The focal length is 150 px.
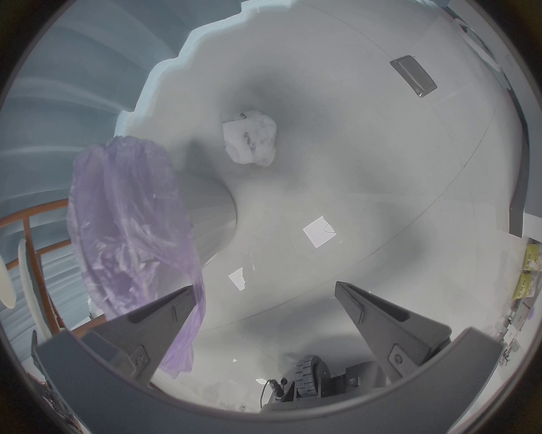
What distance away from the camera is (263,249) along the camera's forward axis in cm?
31.9

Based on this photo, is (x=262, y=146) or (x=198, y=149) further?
(x=198, y=149)

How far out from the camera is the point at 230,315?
373mm

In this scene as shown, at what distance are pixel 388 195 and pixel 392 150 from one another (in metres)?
0.094

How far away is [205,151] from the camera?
0.305 meters

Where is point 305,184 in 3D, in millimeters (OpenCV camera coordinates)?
(70, -65, 279)

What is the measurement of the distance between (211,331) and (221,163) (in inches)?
21.02

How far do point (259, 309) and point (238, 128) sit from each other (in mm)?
410

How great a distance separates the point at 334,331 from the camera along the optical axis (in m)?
0.323

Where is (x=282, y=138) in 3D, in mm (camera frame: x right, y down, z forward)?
(25, -159, 270)

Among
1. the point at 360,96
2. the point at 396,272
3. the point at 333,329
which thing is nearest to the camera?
the point at 360,96

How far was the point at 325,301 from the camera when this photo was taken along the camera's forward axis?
31.2 centimetres

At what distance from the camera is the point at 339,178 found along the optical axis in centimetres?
26.4

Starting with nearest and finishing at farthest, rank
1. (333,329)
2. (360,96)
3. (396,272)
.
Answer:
1. (360,96)
2. (396,272)
3. (333,329)

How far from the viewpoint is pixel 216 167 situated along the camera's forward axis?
1.006ft

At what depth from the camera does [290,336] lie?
35.0 centimetres

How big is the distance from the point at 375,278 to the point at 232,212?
0.358 meters

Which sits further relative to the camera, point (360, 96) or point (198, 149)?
point (198, 149)

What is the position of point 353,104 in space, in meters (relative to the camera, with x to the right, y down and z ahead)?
(0.172, -0.233, 0.228)

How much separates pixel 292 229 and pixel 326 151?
0.171 m

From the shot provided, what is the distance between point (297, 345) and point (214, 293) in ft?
0.986

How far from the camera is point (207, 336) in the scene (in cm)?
41.6
